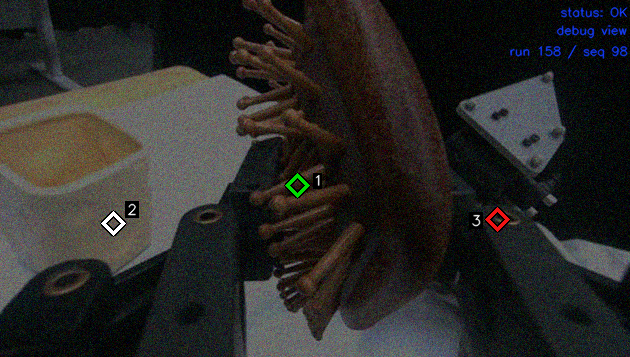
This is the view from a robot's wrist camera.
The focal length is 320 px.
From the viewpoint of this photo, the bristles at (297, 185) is 3.4 inches away.
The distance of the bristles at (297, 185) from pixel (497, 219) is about 2.0 inches.
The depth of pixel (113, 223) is 9.1 inches.
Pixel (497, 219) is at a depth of 3.0 inches.
